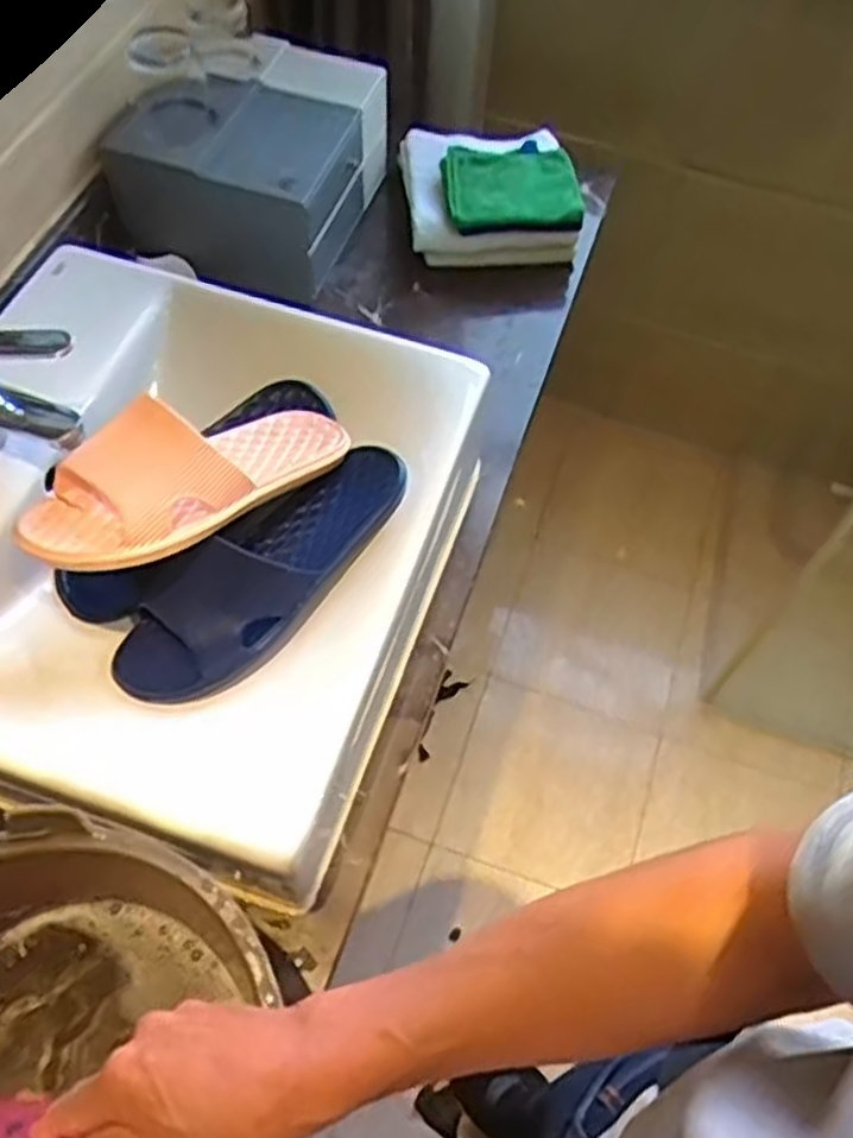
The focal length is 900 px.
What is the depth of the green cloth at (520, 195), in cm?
89.6
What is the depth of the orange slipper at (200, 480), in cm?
63.8
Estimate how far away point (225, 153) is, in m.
0.81
